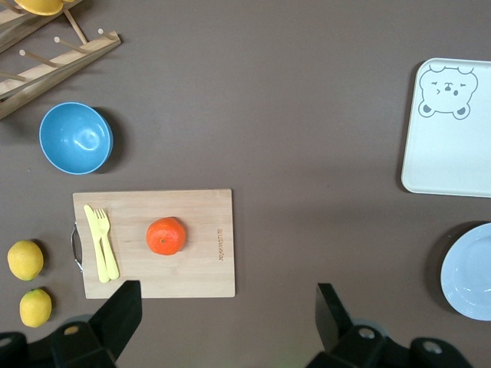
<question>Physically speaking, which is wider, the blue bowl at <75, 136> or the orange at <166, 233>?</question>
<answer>The blue bowl.</answer>
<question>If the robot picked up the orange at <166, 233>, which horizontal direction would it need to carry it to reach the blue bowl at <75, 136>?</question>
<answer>Left.</answer>
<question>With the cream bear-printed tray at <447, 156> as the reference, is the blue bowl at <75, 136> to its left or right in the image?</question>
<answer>Left.</answer>
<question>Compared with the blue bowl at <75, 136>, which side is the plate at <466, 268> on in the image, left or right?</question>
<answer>Right.</answer>
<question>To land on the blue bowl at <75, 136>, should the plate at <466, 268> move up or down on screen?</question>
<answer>Up.</answer>
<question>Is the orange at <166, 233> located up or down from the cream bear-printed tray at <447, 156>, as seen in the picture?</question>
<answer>Down.</answer>
